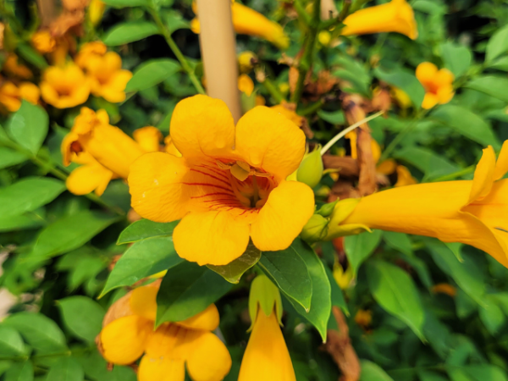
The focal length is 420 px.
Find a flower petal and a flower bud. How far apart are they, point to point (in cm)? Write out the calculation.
Flower petal: pixel (211, 238), depth ≈ 10.7 cm
Flower bud: pixel (311, 168), depth ≈ 13.9 cm
Gap across the image ≈ 3.6 cm
Depth gap = 13.9 − 10.7 = 3.2 cm
Distance = √(gap across the image² + depth gap²) = √(3.6² + 3.2²) = 4.8 cm
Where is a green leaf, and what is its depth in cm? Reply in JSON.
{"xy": [317, 288], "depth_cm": 13.0}
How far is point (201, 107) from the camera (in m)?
0.108
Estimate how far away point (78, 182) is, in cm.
18.5
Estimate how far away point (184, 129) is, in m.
0.110
